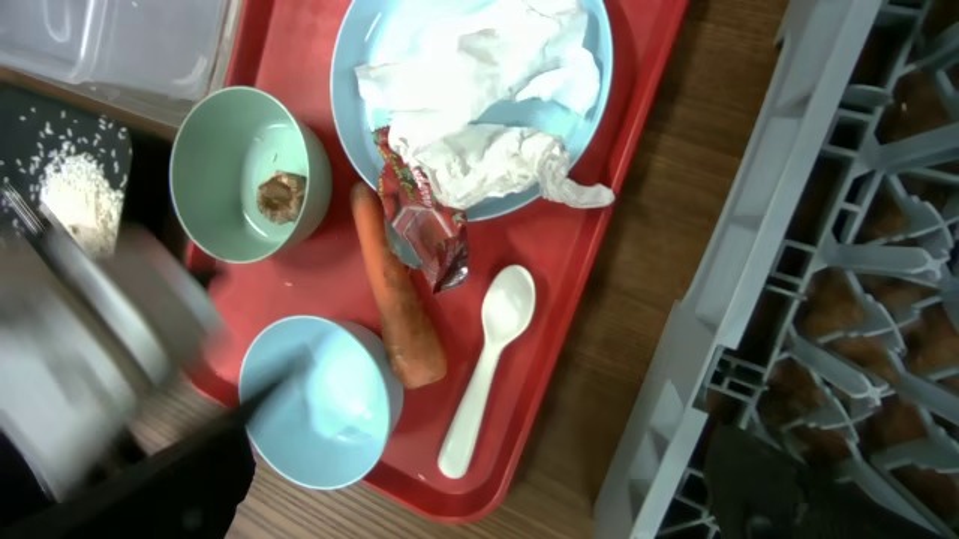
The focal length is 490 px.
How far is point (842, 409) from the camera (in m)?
0.247
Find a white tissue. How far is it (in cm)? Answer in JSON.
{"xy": [484, 163], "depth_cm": 28.7}
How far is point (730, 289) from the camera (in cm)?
20.6
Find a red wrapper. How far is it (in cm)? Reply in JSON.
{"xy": [427, 223], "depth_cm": 30.5}
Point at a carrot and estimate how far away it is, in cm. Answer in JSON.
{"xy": [414, 349], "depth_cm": 31.1}
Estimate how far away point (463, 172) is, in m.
0.291
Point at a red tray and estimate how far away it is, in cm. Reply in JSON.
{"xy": [307, 282], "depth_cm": 37.2}
